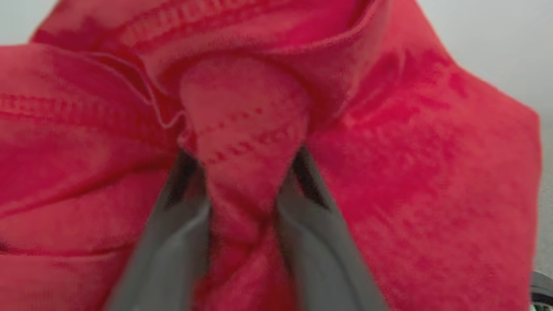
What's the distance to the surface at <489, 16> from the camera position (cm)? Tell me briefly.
Roughly 90.8 centimeters.
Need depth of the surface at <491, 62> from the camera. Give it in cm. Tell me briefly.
It's roughly 96.9 centimeters from the lens.
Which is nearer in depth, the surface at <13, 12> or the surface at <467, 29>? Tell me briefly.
The surface at <13, 12> is closest.
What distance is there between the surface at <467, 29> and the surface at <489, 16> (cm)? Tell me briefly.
Straight line: 5.7 centimeters.
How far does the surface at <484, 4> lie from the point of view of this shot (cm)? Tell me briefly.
The depth is 88.6 centimeters.
